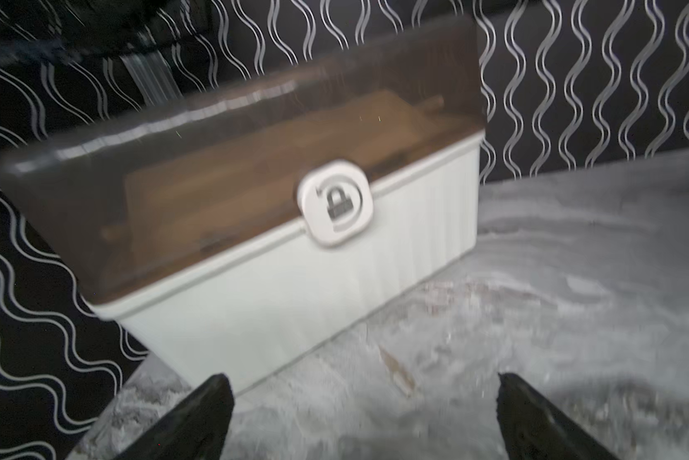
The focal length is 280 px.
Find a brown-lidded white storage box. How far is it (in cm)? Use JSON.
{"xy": [276, 241], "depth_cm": 19.1}
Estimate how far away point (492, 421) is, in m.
0.188
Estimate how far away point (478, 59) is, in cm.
22.0
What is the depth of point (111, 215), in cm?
14.9
